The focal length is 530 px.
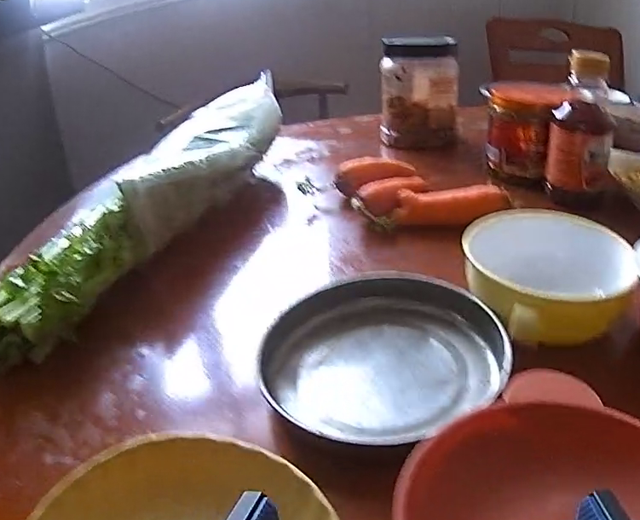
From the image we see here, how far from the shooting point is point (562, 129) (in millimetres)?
437

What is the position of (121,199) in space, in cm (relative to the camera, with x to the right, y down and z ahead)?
(-15.9, -5.2, 39.7)

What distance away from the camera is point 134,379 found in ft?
1.030

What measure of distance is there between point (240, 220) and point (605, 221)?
0.347 m

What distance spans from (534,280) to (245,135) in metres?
0.335

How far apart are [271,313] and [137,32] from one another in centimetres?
121.5

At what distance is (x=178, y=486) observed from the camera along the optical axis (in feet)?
0.724

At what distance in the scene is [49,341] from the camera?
0.340 metres

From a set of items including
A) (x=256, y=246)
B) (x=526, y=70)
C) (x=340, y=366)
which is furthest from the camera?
(x=526, y=70)

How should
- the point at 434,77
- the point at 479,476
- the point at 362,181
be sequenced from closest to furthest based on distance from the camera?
the point at 479,476 < the point at 362,181 < the point at 434,77

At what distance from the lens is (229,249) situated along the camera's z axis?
453 mm

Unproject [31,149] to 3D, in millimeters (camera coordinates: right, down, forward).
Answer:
(-690, -286, 1091)

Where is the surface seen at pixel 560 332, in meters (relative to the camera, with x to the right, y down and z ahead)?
(0.135, 0.039, 0.271)

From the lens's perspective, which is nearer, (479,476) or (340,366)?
(479,476)

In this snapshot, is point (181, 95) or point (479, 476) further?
point (181, 95)

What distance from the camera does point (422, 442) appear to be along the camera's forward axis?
0.221 meters

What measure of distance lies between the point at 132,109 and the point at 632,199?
126.6 centimetres

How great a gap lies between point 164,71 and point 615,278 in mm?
1313

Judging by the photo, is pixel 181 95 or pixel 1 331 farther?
pixel 181 95

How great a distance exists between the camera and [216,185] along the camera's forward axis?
497 millimetres

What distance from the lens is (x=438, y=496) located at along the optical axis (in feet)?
0.634

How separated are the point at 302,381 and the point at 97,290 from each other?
182 millimetres

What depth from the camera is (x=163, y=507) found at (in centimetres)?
21.5
